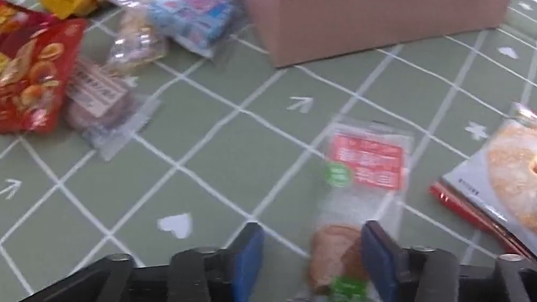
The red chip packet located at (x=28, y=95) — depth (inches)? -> 8
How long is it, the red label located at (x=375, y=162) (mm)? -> 37
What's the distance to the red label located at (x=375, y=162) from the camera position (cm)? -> 20
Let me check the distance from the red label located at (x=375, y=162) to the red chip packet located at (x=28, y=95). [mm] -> 202
